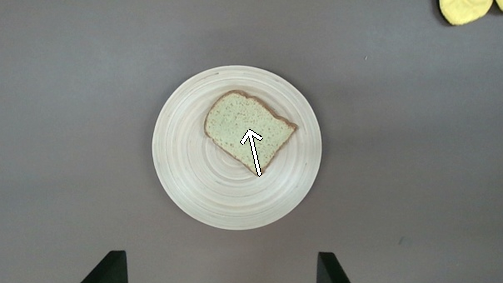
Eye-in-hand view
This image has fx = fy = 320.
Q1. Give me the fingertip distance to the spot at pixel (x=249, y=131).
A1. From the fingertips, the distance to the spot at pixel (x=249, y=131) comes to 17 inches.

